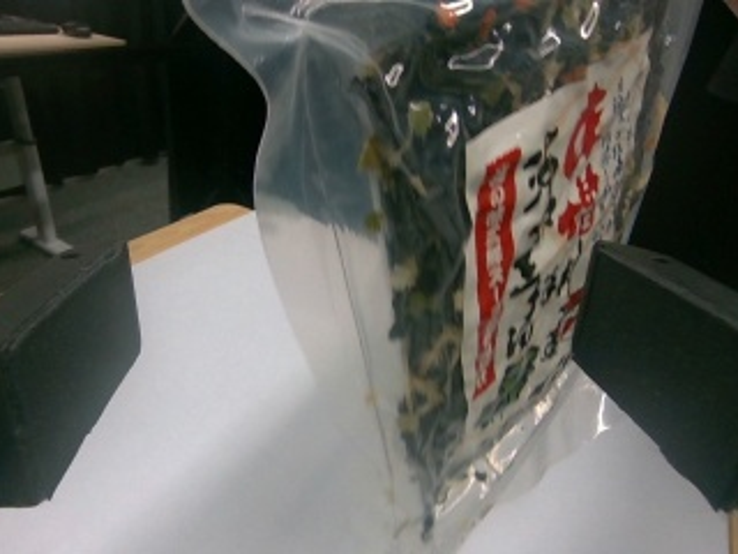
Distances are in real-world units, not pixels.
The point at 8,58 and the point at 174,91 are 42 cm apart.
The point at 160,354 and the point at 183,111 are 115 cm apart.
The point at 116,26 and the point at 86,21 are 14 cm apart.
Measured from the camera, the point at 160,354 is 38 cm away.
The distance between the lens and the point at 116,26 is 208 cm.
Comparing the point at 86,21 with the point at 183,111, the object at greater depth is the point at 86,21.
